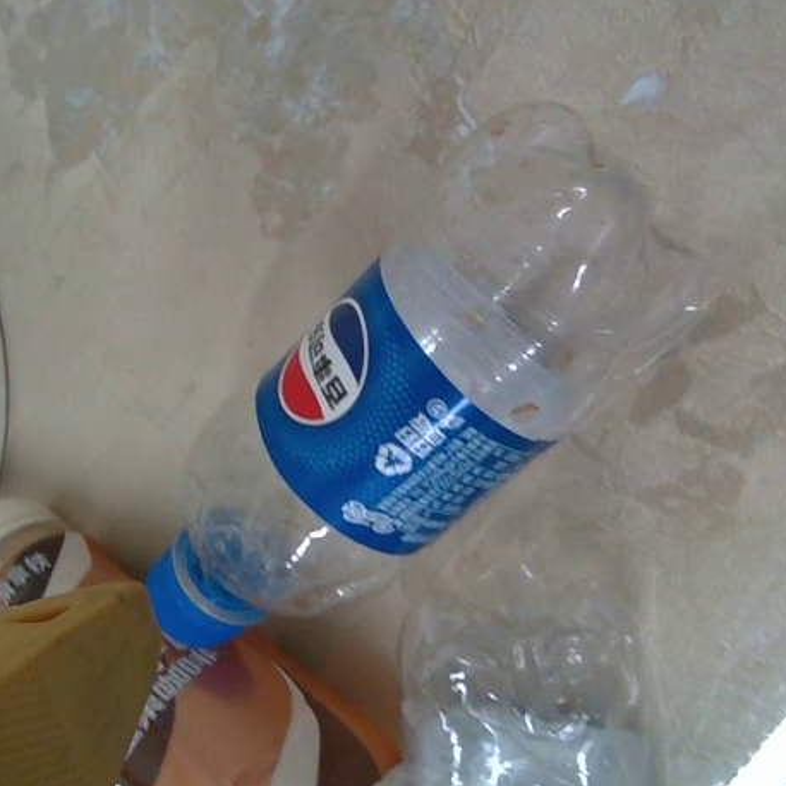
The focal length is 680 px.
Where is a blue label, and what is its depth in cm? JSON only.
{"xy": [371, 435], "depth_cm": 12.8}
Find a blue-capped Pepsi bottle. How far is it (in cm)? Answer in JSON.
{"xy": [488, 332], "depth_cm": 12.4}
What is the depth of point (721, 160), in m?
0.158
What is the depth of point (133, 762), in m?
0.164
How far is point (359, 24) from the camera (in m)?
0.182
